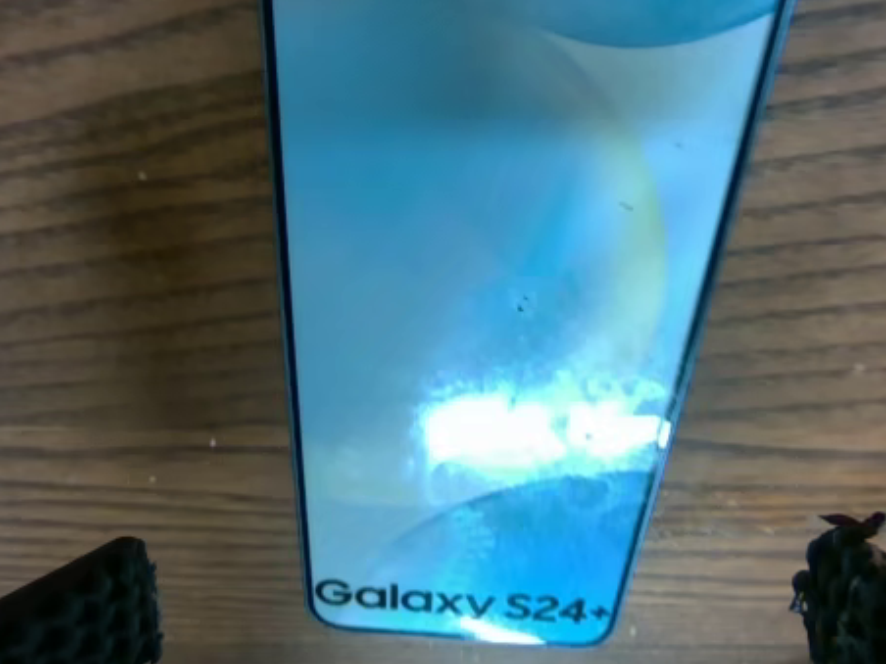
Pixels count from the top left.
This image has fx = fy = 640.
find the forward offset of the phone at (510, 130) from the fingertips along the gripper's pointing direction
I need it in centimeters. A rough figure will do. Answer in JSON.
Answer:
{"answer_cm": 3}
